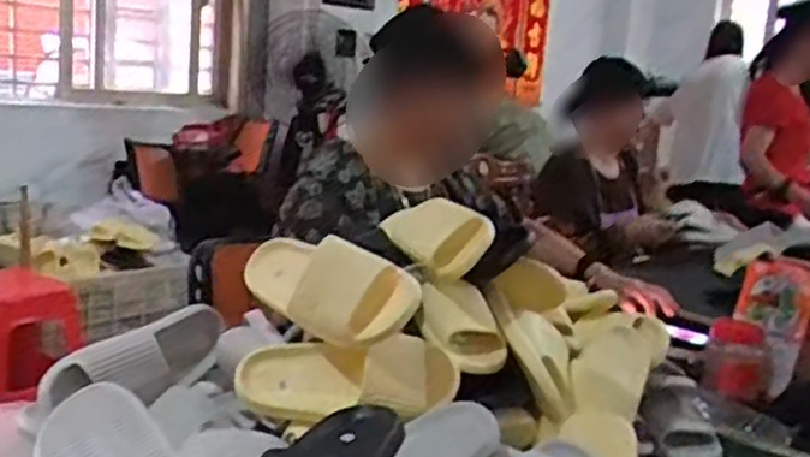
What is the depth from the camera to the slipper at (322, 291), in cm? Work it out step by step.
Opposite edges: (255, 250), (404, 326)
Actual size across the line of sight: about 19.7 cm
Apparent size = sqrt((404 - 255)^2 + (326 - 250)^2) = 167 px
Focal length: about 860 px
Distance from the camera = focal length * actual size / apparent size = 860 * 19.7 / 167 = 101.4 cm
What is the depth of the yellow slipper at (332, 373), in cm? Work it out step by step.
Opposite edges: (234, 383), (459, 373)
Actual size across the line of sight: about 25.2 cm
Apparent size = sqrt((459 - 234)^2 + (383 - 373)^2) = 225 px
Distance from the camera = focal length * actual size / apparent size = 860 * 25.2 / 225 = 96.3 cm
